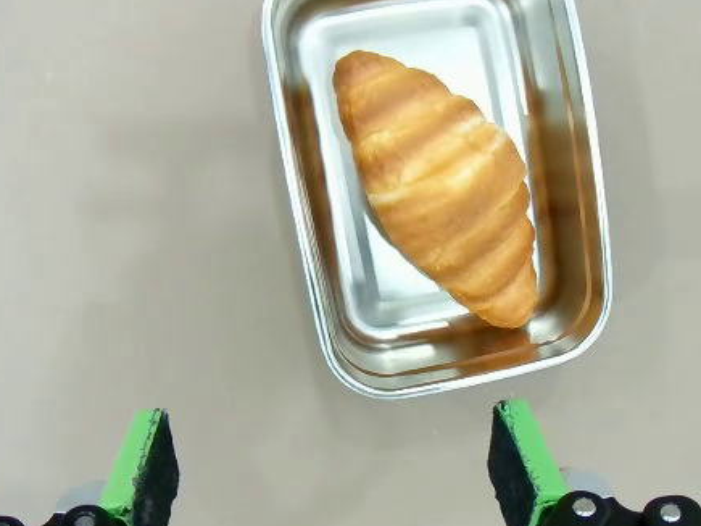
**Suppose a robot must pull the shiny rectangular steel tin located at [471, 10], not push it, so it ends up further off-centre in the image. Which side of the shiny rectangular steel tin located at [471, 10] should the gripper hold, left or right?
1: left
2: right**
2

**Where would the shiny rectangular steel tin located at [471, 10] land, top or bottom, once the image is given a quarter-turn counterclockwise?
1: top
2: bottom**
1

